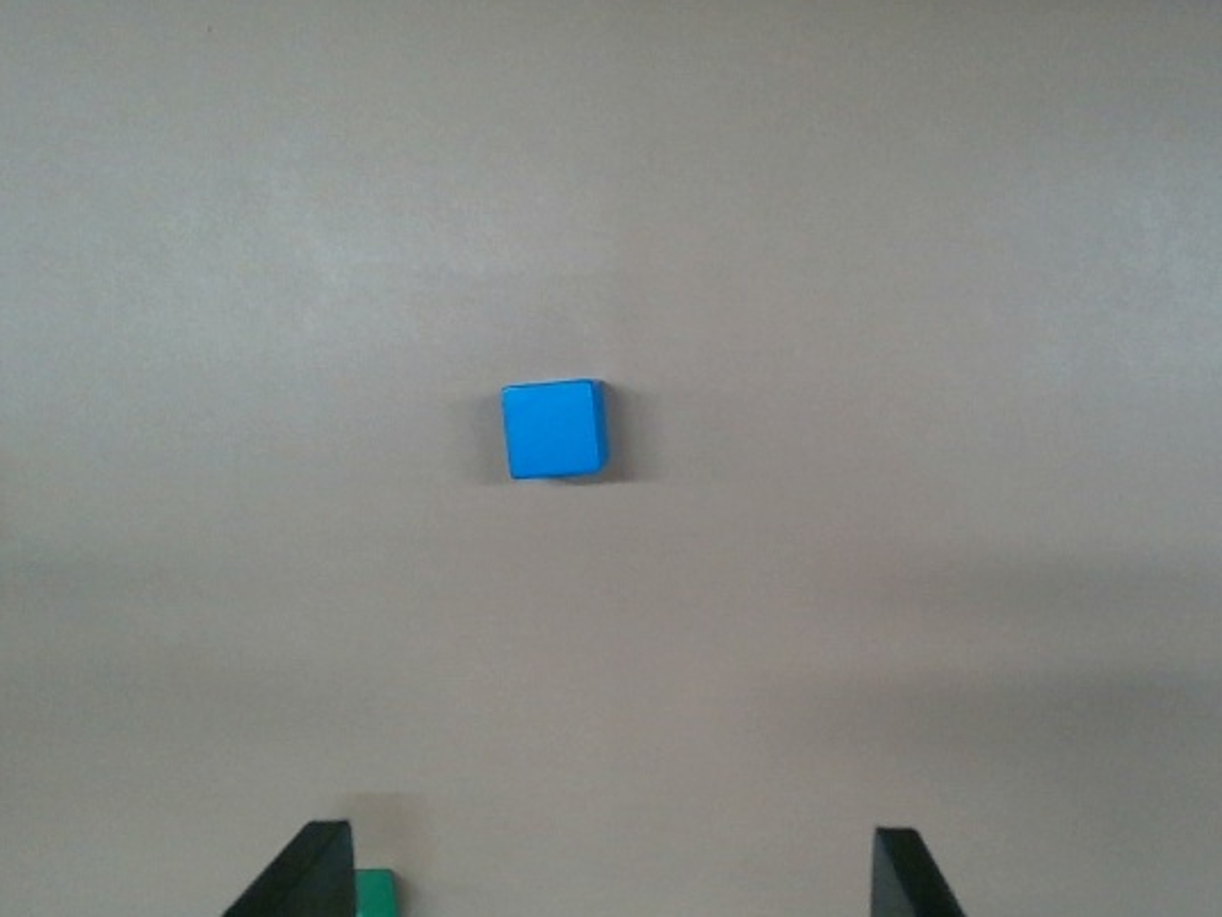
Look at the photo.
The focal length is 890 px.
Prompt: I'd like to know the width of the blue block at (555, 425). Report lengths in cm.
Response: 5.5 centimetres

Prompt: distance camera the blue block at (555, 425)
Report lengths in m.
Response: 0.473 metres

